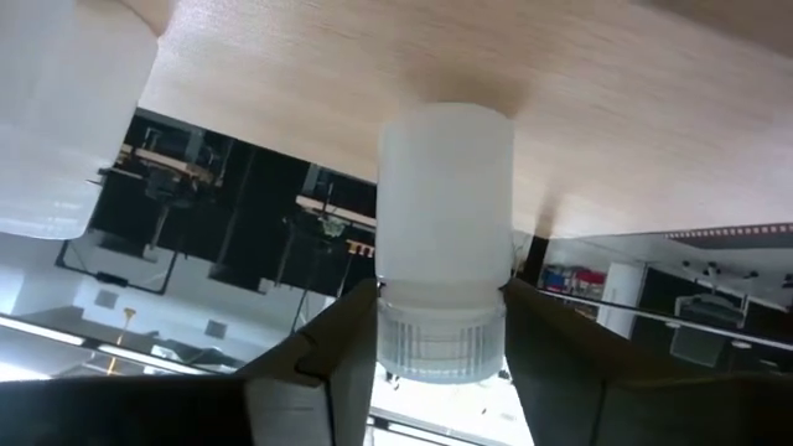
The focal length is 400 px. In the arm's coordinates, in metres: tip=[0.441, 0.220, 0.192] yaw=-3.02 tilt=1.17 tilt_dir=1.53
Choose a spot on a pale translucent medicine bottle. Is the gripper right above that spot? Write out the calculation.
Pale translucent medicine bottle: at (442, 236)
Going straight down, the gripper lands at: (495, 136)
Gap right in the image ≈ -0.005 m
Gap up in the image ≈ 0.015 m (measured parallel to the ground, though from here the point appears below the landing spot)
Image right, in the arm's axes = (cos(yaw), sin(yaw)) = (cos(-3.02), sin(-3.02)) = (-0.993, -0.121)
Image up, in the arm's axes = (-sin(yaw), cos(yaw)) = (0.121, -0.993)
Move = gap right × image right + gap up × image up = -0.005 × (-0.993, -0.121) + 0.015 × (0.121, -0.993) = (0.007, -0.014) m
New position = tip + move = (0.441, 0.220) + (0.007, -0.014) = (0.448, 0.206) m
Length of the move = √(0.007² + (-0.014)²) = 0.016 m
Lined up (within 0.02 m)? 0.016 < 0.02, so yes
